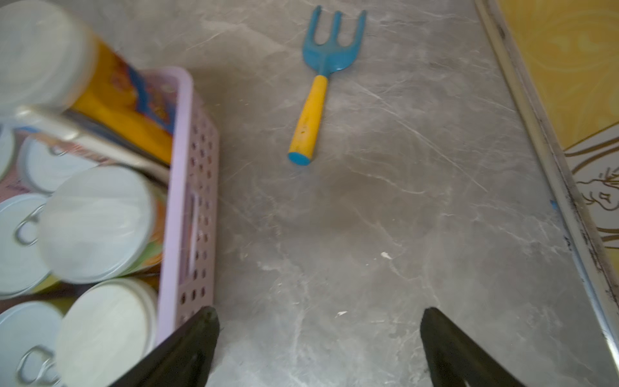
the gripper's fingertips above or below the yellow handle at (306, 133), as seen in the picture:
below
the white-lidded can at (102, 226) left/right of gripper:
left
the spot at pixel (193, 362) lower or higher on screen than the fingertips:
lower
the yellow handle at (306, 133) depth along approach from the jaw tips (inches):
7
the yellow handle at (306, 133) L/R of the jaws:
left
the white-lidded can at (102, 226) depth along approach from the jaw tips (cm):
7
